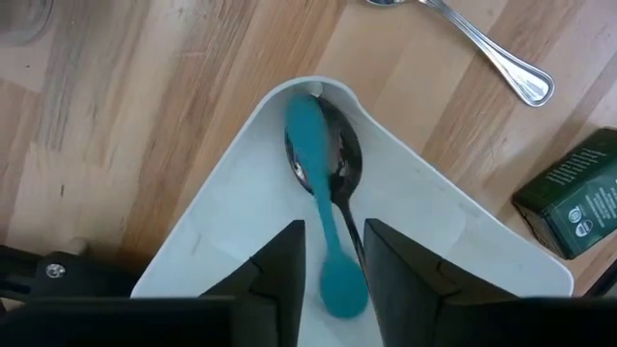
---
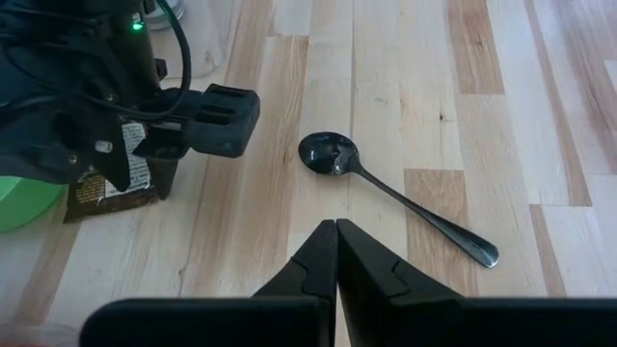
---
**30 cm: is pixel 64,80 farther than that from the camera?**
no

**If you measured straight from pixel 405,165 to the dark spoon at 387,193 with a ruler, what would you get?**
approximately 3.2 cm

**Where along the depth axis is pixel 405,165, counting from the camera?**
approximately 25.2 cm

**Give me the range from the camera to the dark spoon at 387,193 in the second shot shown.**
approximately 23.7 cm

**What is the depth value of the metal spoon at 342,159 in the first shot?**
approximately 17.5 cm

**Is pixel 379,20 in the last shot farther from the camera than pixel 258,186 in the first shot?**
yes

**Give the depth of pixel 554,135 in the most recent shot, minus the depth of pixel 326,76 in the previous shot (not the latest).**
6.3 cm

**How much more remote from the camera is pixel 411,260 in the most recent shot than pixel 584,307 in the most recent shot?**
approximately 18.7 cm

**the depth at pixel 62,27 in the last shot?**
approximately 14.9 cm

